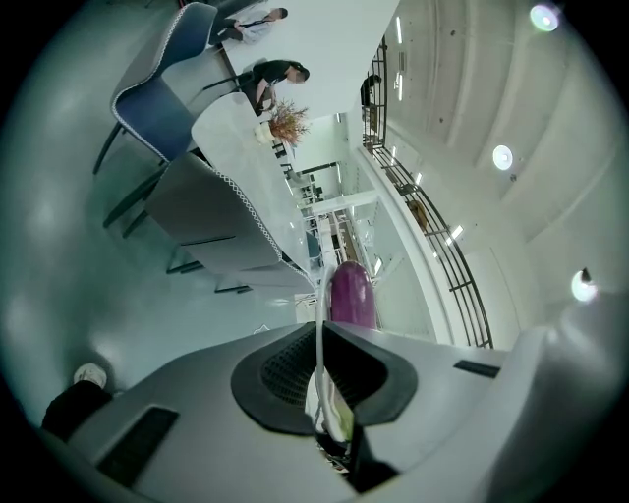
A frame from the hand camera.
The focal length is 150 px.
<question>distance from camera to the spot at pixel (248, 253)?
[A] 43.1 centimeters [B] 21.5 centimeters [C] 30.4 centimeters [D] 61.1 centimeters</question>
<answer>A</answer>
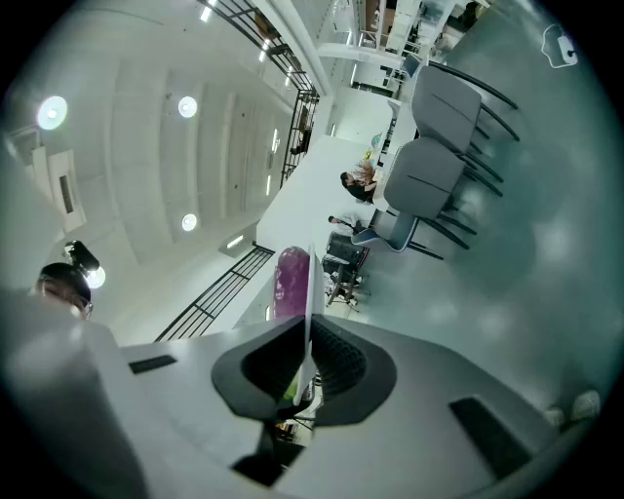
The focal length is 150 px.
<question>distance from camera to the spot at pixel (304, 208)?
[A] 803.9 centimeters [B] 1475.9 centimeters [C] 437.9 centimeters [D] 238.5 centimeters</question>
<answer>C</answer>
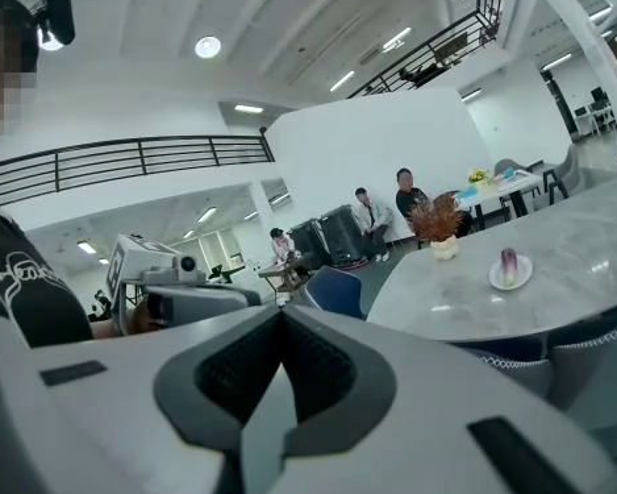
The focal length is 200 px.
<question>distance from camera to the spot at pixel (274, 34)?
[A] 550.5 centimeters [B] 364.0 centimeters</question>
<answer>B</answer>
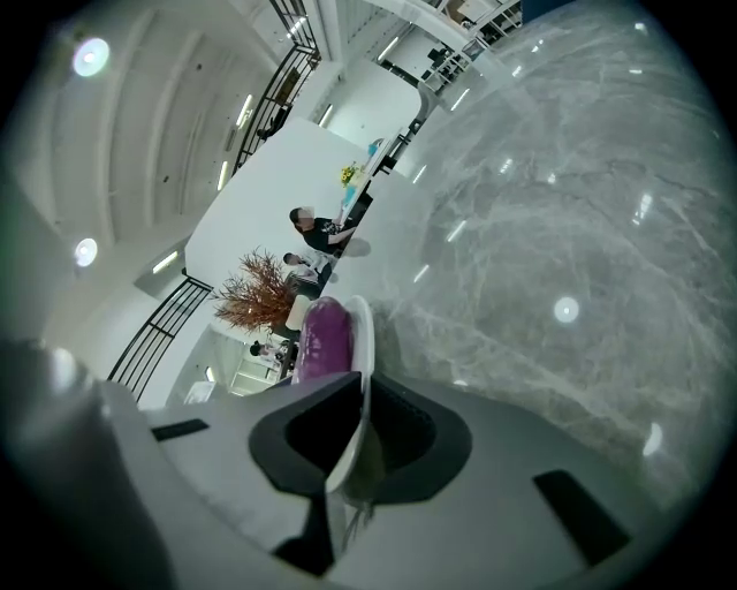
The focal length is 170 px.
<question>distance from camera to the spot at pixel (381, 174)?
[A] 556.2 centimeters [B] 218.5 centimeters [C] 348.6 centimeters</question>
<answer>B</answer>
